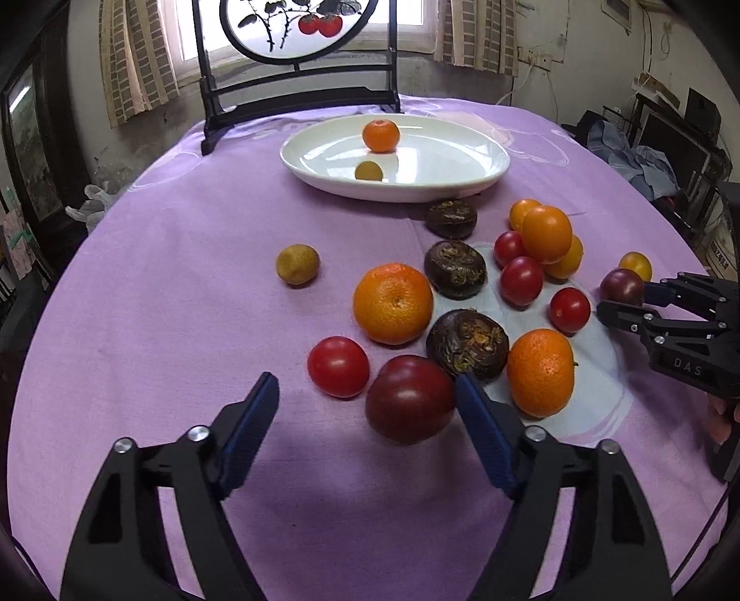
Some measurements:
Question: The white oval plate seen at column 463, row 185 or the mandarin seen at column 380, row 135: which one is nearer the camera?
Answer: The white oval plate

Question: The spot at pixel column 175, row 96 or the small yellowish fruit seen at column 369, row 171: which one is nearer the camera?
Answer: The small yellowish fruit seen at column 369, row 171

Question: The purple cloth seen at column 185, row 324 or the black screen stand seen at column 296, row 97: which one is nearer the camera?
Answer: The purple cloth

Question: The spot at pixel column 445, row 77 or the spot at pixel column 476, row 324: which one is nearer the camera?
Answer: The spot at pixel column 476, row 324

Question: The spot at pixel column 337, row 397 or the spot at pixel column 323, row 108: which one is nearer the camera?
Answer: The spot at pixel column 337, row 397

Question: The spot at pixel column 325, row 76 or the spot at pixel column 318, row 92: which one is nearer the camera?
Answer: The spot at pixel column 318, row 92

